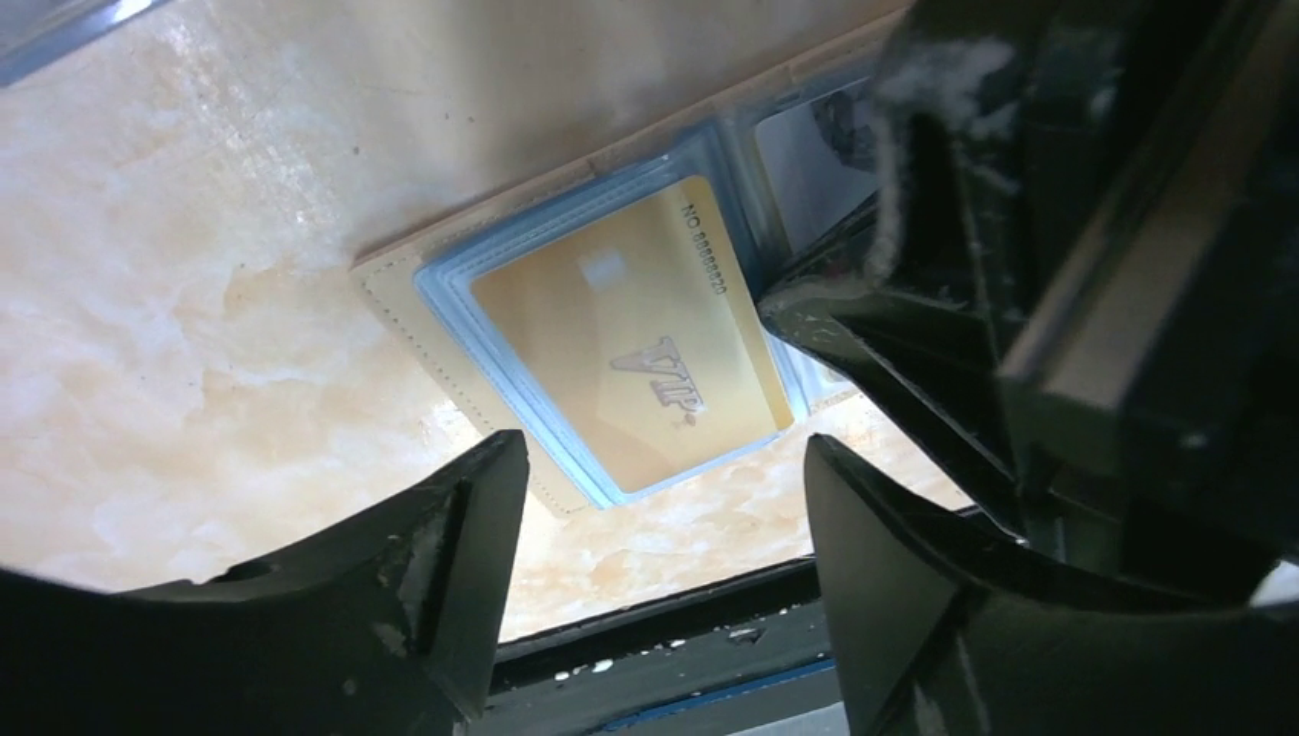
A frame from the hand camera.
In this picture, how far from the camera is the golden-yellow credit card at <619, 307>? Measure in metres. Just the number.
0.156
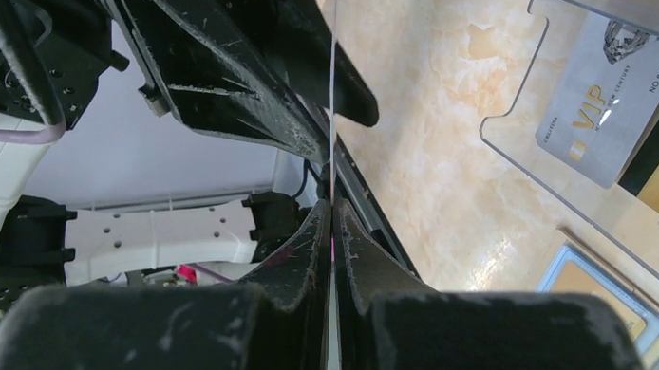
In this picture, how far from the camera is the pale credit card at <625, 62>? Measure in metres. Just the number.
0.214
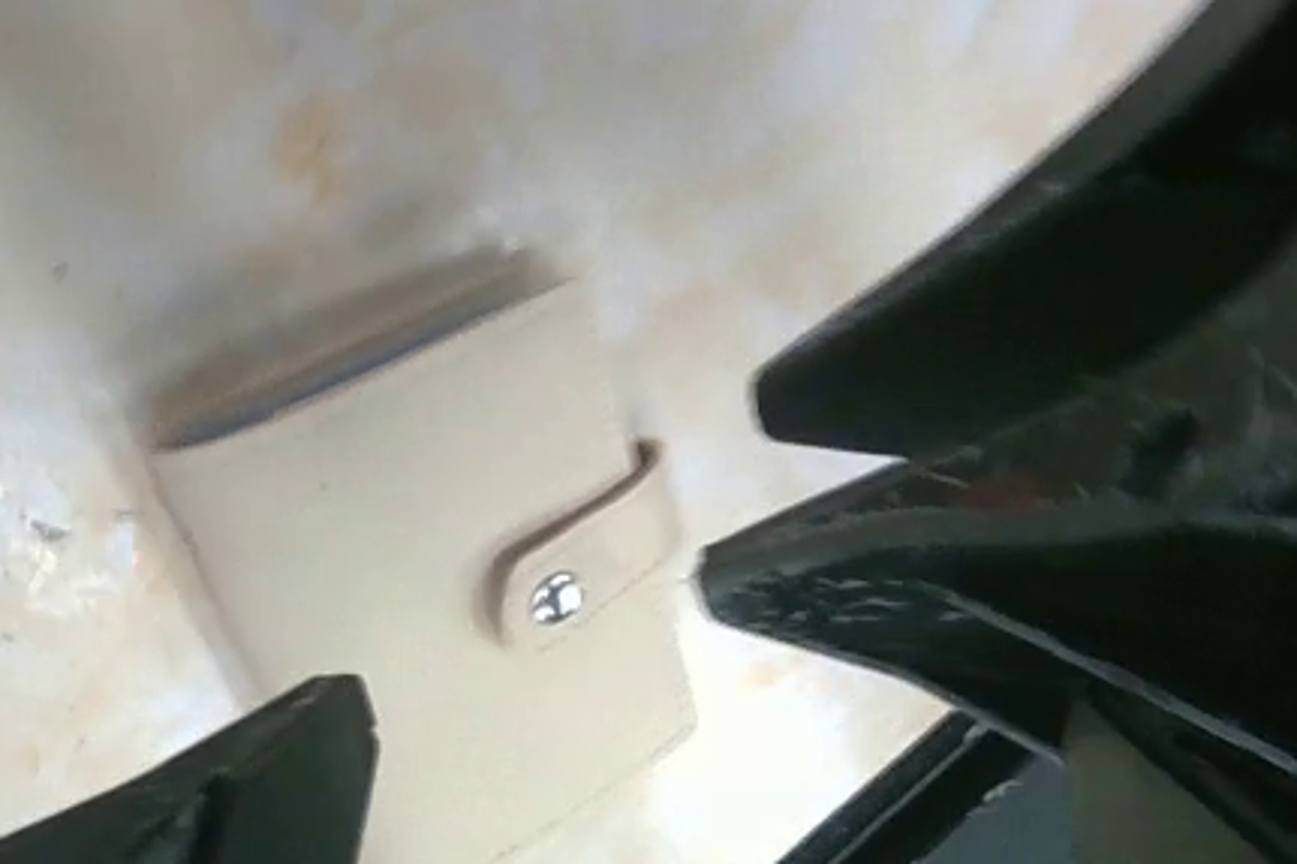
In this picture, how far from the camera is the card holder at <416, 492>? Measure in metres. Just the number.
0.221
